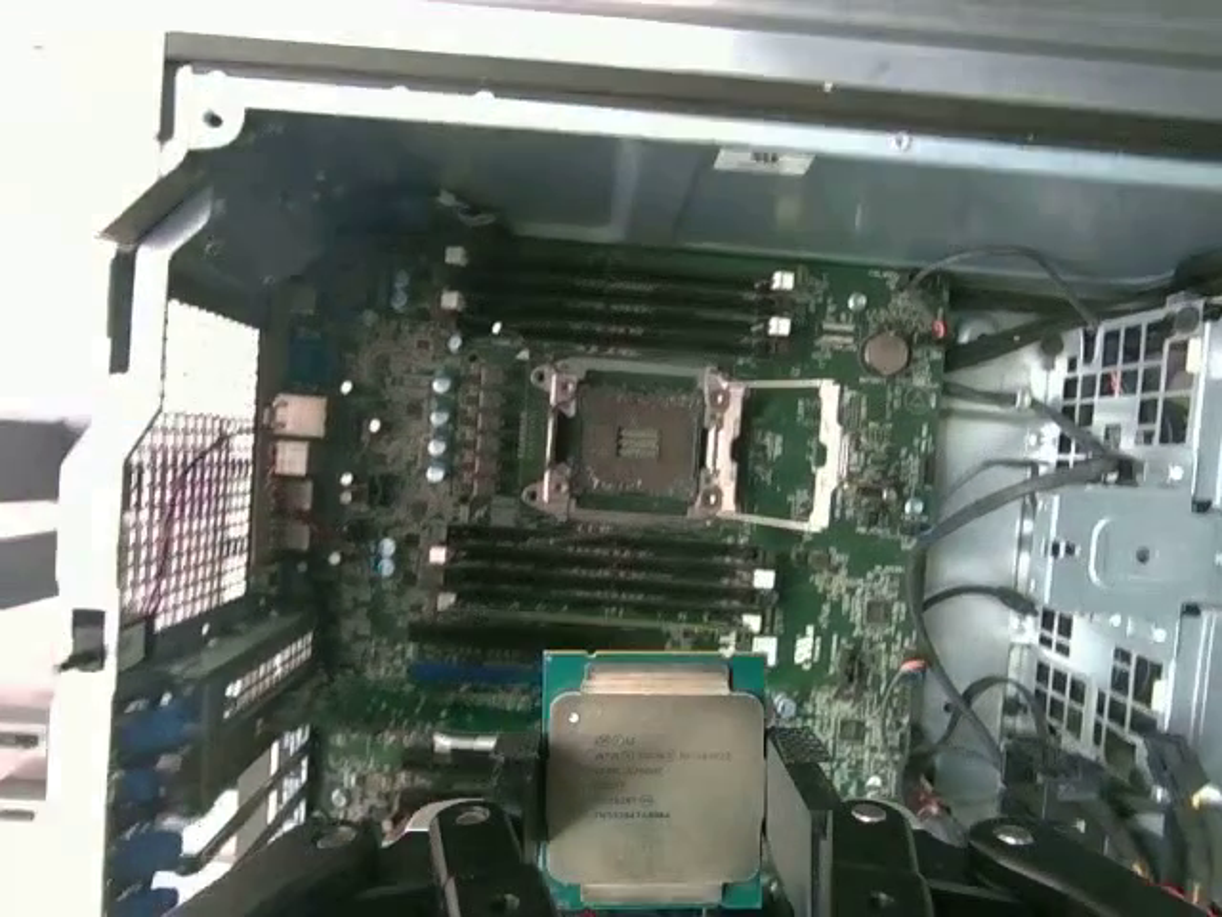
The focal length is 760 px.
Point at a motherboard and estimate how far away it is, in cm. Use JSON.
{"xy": [596, 447], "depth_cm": 35.6}
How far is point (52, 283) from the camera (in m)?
0.367
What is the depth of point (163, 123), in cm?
20.4
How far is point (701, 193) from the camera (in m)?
0.281
